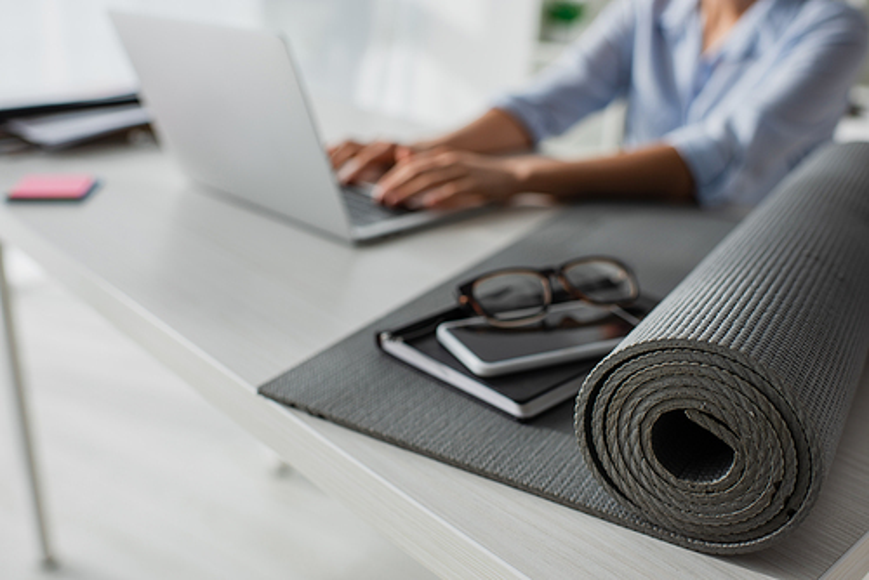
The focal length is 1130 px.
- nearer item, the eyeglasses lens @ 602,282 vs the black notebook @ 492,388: black notebook
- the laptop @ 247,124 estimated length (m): 0.308
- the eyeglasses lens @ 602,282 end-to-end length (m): 0.058
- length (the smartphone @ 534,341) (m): 0.133
